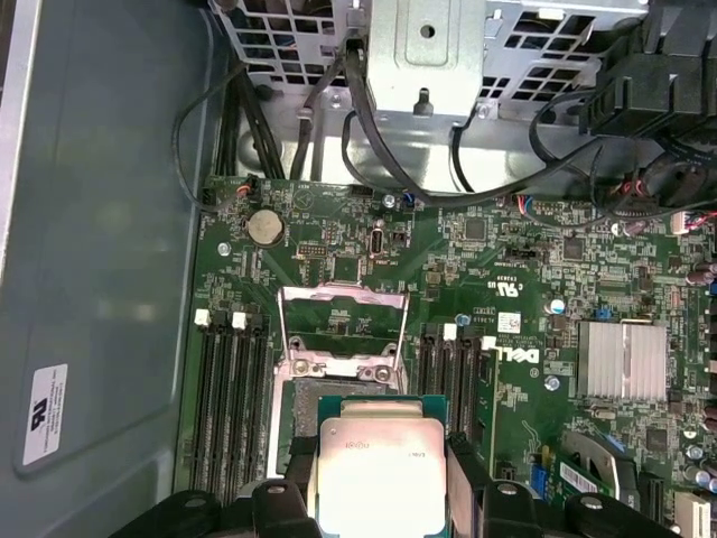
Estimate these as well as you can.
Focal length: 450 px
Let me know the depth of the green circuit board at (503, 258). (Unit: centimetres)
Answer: Around 26.0 centimetres
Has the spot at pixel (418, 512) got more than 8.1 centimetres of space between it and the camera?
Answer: Yep
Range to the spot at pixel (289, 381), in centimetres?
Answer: Around 25.2 centimetres
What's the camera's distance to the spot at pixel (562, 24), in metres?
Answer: Around 0.201 metres
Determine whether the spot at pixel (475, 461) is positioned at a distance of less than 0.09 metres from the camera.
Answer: Nope
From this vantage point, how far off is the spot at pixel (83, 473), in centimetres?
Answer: Around 16.9 centimetres
